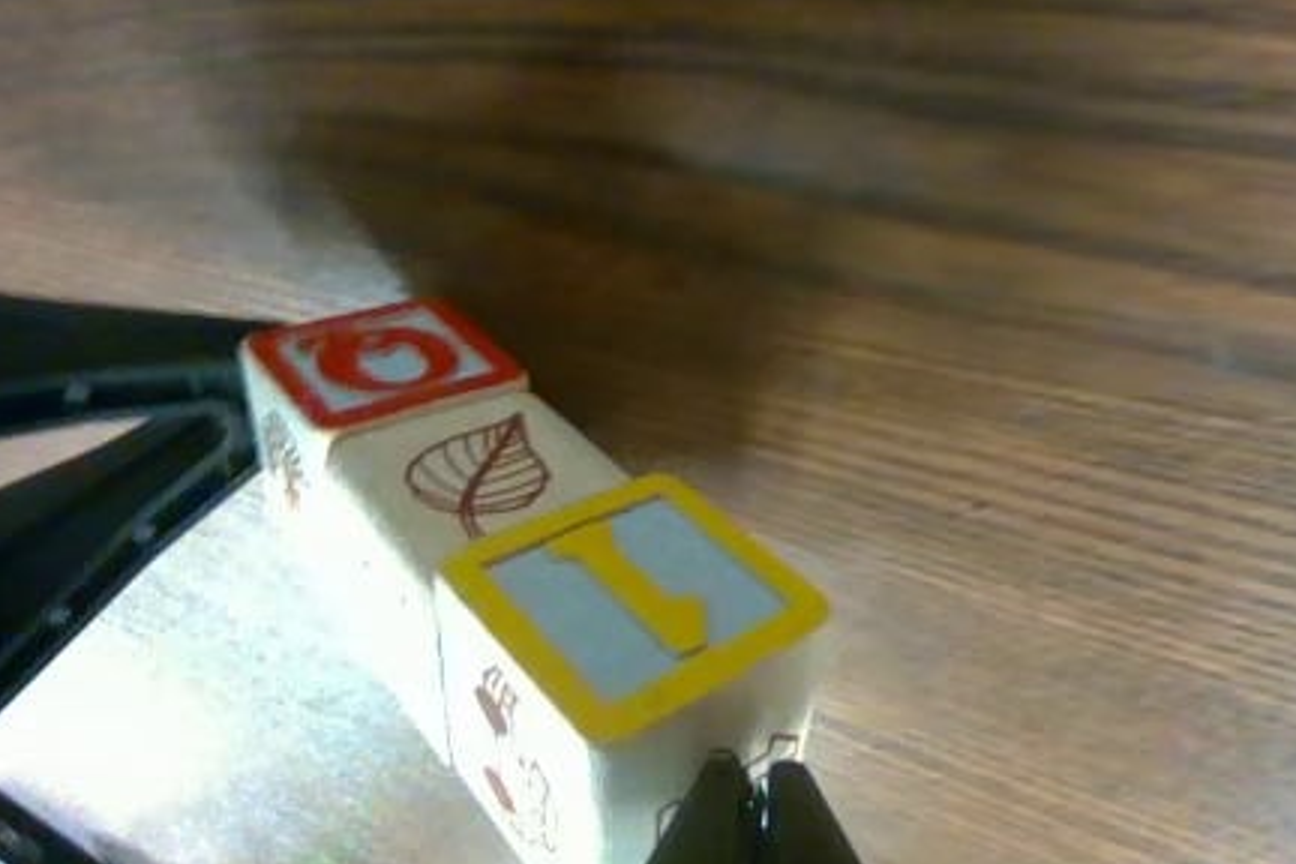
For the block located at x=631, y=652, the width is 4 cm.
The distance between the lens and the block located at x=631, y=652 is 9 cm.
